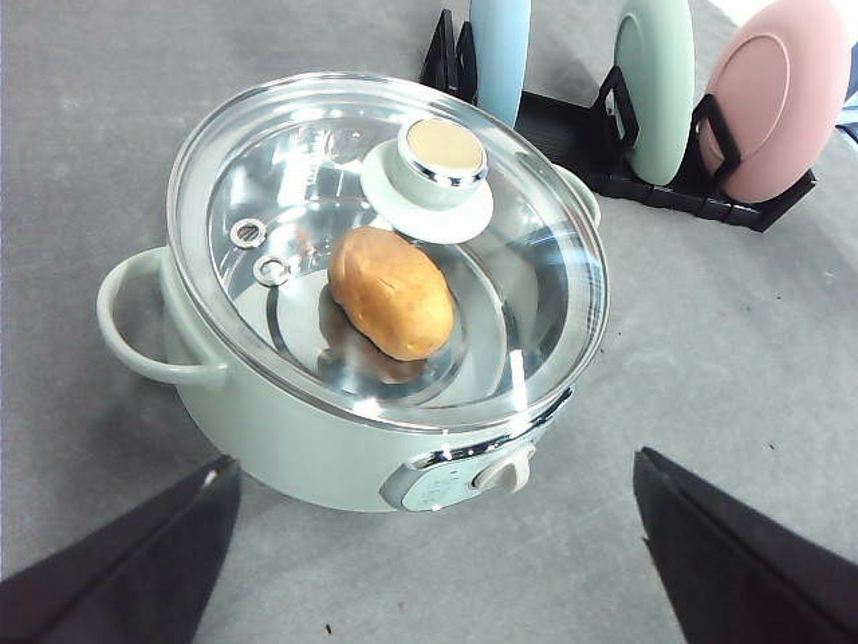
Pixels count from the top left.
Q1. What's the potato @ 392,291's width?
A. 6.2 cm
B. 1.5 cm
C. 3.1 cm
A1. A.

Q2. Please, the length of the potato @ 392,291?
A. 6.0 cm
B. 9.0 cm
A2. B.

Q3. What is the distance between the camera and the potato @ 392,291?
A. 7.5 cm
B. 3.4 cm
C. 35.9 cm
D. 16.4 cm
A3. C.

